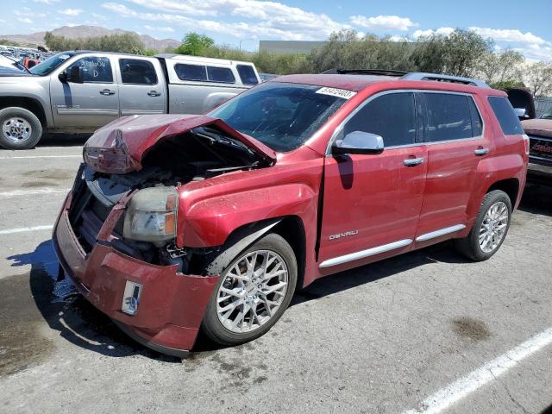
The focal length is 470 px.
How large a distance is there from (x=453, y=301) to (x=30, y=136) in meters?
8.56

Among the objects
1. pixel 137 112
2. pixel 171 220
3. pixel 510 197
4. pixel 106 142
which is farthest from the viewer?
pixel 137 112

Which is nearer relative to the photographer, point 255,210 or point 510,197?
point 255,210

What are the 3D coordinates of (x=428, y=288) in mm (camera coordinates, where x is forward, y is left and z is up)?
(4469, -1453, -778)

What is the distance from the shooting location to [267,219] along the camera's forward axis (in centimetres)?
314

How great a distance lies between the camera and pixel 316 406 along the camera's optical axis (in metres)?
2.70

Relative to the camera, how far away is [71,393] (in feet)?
8.64

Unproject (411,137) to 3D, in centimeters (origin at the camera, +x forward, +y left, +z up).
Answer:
(411, -119, 61)

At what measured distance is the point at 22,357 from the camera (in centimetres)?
290

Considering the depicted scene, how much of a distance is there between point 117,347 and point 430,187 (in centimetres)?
291

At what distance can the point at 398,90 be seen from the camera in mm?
4039

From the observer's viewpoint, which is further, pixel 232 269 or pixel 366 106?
pixel 366 106

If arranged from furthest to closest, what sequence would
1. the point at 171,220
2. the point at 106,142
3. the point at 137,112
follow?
1. the point at 137,112
2. the point at 106,142
3. the point at 171,220

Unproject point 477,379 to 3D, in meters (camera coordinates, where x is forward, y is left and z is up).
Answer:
(3.11, -1.34, -1.15)

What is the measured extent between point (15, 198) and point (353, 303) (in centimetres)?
463

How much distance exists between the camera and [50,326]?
325cm

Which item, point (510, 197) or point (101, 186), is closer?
point (101, 186)

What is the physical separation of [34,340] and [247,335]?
55.3 inches

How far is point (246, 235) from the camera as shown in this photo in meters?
3.04

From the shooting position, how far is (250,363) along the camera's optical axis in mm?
3049

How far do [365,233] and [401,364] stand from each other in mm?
1067

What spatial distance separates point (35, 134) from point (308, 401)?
8.67m

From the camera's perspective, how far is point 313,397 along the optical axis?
109 inches
